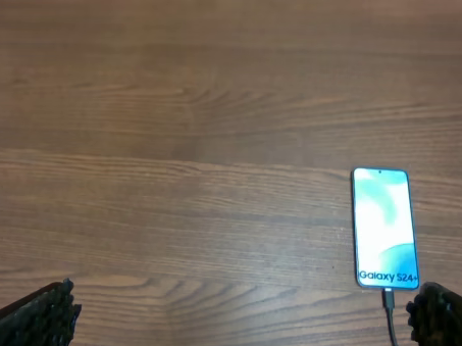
Input: with the charger as reference, is the phone up or down in the image
Output: up
Input: is a 13 cm opening between the fingers too small for the phone? Reply YES or NO.
Output: NO
